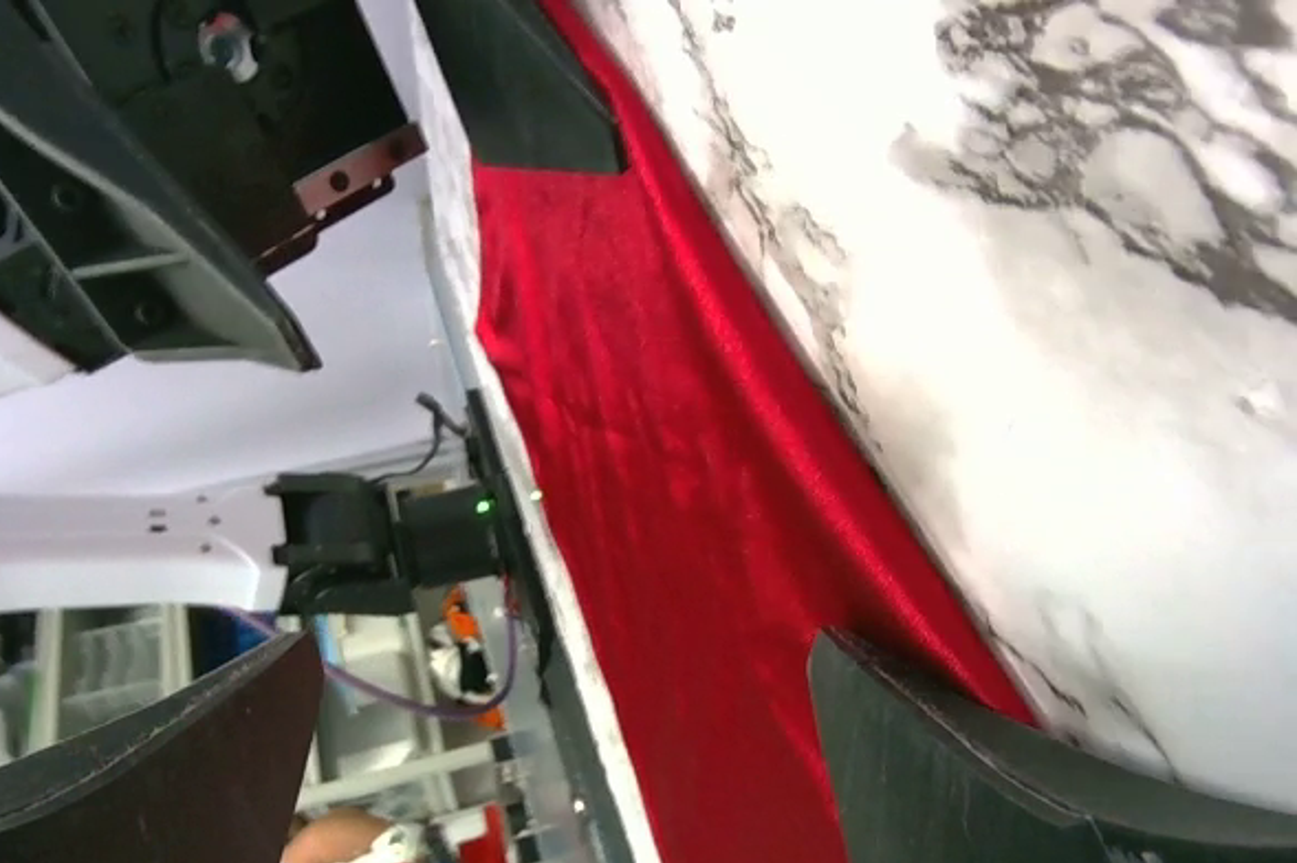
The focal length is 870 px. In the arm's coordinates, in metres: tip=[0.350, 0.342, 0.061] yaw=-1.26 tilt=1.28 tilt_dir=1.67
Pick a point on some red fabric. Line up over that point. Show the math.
Red fabric: at (721, 522)
Where the gripper would land: (796, 592)
Gap right in the image ≈ -0.034 m
Gap up in the image ≈ -0.009 m, after correcting for the viewing angle (in raw pixels, the point is above the landing spot)
Image right, in the arm's axes = (cos(yaw), sin(yaw)) = (cos(-1.26), sin(-1.26)) = (0.306, -0.952)
Image up, in the arm's axes = (-sin(yaw), cos(yaw)) = (0.952, 0.306)
Move = gap right · image right + gap up · image up = -0.034 · (0.306, -0.952) + (-0.009) · (0.952, 0.306) = (-0.019, 0.030) m
New position = tip + move = (0.350, 0.342) + (-0.019, 0.030) = (0.331, 0.372) m
Length of the move = √((-0.019)² + 0.030²) = 0.036 m
Lined up already (within 0.02 m)? 0.036 ≥ 0.02, so no
